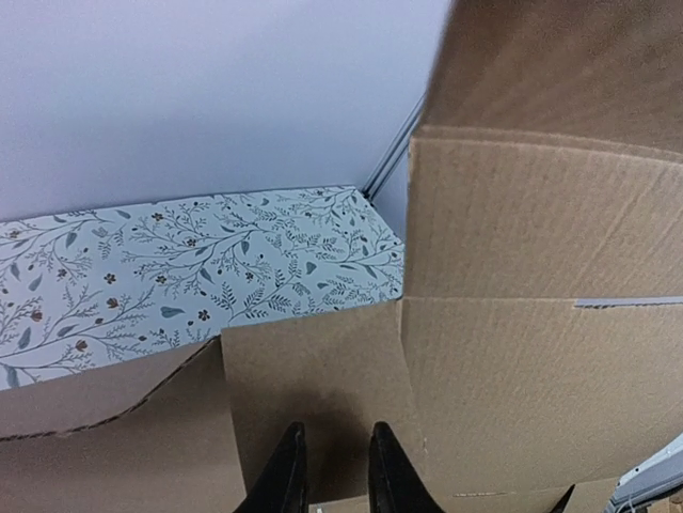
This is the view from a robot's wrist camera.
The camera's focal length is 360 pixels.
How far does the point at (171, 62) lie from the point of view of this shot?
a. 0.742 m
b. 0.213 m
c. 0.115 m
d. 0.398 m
d.
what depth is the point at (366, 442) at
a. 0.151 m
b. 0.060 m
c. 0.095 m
c.
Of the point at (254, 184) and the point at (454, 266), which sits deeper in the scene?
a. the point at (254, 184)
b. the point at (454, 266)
a.
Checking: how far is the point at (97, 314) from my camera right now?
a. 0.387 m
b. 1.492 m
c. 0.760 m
a.
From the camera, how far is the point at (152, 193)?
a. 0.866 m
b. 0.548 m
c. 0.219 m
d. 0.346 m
b.
